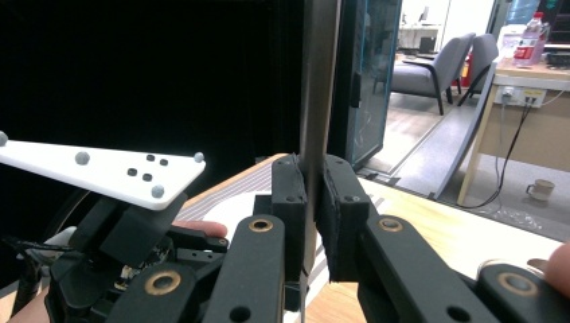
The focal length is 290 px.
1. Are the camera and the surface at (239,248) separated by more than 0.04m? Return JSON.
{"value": true}
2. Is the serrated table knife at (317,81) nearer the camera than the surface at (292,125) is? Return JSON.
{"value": true}
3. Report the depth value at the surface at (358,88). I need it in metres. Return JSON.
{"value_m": 1.536}
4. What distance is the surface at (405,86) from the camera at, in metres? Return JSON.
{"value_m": 3.115}
